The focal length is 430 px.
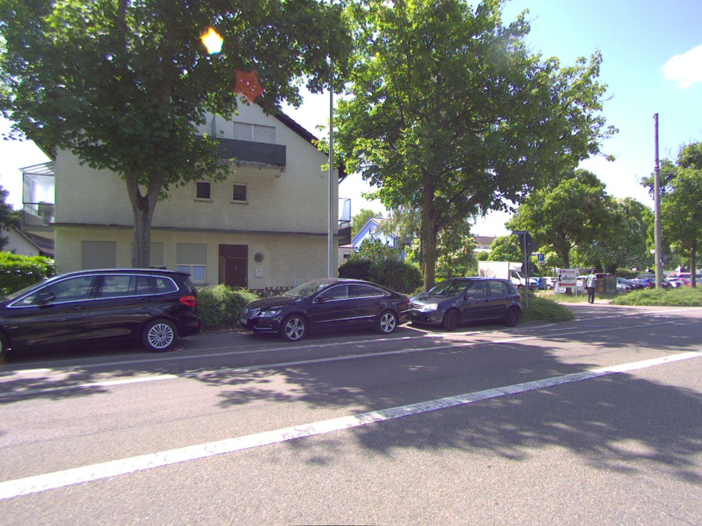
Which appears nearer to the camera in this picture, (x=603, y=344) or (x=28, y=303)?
(x=28, y=303)

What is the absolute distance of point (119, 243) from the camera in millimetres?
17603

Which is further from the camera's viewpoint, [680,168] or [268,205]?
[680,168]

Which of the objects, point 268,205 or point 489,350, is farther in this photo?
point 268,205

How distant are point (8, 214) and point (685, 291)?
164 feet

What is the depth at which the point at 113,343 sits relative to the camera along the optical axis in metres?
8.83

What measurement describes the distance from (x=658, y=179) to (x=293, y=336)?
2853 cm

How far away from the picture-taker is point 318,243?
2119 cm

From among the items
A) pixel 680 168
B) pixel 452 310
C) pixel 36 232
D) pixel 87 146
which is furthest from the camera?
pixel 680 168

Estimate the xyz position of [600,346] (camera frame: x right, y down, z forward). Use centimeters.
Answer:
(485, 157, 857)

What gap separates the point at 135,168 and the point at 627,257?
6847cm

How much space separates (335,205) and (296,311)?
39.7ft

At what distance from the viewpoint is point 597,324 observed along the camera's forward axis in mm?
12760

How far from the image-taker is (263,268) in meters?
20.0

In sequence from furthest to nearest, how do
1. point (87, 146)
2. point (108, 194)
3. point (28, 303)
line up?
point (108, 194) > point (87, 146) > point (28, 303)

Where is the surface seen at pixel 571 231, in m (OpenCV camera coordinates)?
(17.88, -2.46, 35.70)

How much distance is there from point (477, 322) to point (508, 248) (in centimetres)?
4523

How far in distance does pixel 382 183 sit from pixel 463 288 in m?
5.29

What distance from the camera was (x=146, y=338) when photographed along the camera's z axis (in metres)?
8.38

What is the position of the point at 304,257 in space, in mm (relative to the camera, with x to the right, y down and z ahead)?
(-2265, -250, 20890)

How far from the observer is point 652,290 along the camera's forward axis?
25.1m

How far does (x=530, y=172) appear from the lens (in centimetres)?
1463

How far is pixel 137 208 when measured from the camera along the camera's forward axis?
10.9m
